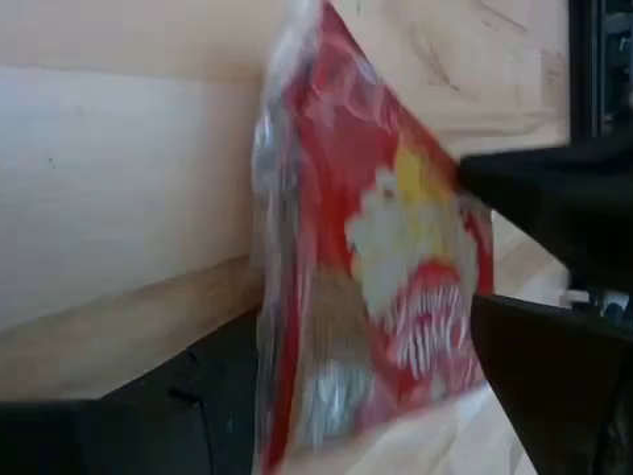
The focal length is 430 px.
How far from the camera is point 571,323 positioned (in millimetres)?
73

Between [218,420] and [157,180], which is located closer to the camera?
[218,420]

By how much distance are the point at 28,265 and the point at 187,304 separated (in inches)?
1.70

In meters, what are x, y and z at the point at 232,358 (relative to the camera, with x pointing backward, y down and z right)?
(-0.079, 0.022, -0.015)

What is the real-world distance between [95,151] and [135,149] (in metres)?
0.011

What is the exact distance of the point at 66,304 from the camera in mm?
97

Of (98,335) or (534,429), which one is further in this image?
(98,335)

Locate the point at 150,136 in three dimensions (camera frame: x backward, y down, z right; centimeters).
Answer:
(-11.8, -2.7, -4.5)

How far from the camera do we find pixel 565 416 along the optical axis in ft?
0.210

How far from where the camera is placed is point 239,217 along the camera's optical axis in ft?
0.476

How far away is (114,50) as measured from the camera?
11.0 centimetres

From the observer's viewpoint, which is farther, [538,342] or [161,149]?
[161,149]

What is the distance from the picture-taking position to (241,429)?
7.9 centimetres

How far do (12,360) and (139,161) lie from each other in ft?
0.177

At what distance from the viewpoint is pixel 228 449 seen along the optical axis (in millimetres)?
72

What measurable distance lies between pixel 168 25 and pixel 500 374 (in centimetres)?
12.6

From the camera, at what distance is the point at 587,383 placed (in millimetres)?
60
